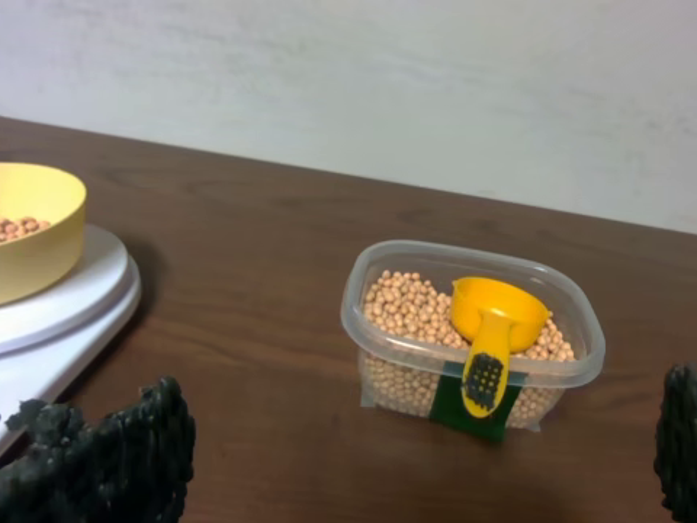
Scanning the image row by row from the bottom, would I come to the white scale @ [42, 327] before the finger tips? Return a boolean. False
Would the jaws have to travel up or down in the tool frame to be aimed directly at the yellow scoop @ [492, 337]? down
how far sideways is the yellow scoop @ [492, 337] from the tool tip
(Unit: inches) 1.7 right
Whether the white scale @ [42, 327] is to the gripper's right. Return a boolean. False
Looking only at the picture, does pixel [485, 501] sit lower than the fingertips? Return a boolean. True
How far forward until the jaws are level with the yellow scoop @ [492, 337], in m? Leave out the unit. 0.155
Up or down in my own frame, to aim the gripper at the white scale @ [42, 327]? down
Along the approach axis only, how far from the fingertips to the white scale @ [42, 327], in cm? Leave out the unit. 15.3
